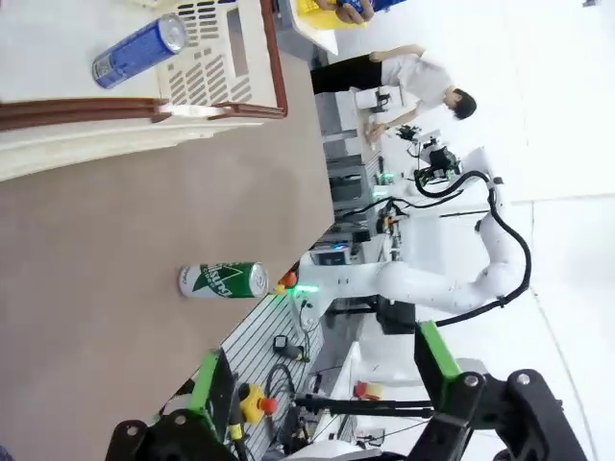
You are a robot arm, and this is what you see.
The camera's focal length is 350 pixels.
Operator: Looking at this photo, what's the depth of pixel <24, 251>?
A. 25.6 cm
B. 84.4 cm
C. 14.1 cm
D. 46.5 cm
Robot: A
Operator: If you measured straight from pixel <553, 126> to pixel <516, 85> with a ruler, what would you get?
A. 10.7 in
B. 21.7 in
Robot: B
